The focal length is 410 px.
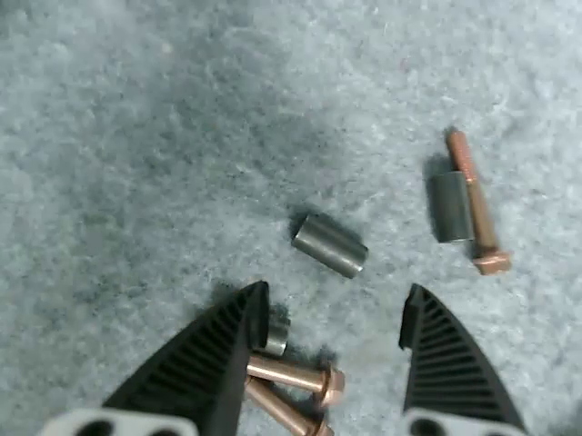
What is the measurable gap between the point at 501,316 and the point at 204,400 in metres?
0.173

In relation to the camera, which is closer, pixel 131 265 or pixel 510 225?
pixel 131 265

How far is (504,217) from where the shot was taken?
0.212 m

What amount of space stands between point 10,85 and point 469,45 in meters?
0.229

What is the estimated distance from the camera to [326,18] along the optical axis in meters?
0.212

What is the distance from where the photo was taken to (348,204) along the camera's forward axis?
0.662 feet

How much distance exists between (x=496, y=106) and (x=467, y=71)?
0.080 ft

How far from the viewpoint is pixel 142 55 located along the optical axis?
19.7 centimetres

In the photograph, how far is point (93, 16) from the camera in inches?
7.71

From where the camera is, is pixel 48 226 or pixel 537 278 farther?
pixel 537 278

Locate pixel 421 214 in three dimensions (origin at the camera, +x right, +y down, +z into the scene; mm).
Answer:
(60, -2, 206)

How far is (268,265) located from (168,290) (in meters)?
0.046

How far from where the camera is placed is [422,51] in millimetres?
217

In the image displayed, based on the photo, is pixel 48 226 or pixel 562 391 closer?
pixel 48 226

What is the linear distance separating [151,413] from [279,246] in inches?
4.85

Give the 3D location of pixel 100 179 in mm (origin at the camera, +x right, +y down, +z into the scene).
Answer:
(-91, -18, 188)

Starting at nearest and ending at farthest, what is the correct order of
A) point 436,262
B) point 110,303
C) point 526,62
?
point 110,303 < point 436,262 < point 526,62

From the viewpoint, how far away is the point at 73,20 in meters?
0.194

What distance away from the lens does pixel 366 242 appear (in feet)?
0.658

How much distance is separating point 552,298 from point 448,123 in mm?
105

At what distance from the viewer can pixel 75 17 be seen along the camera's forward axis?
7.67 inches

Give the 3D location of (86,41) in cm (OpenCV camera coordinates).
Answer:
(-10.1, -8.4, 19.4)

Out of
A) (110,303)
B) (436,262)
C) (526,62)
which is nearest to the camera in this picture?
(110,303)
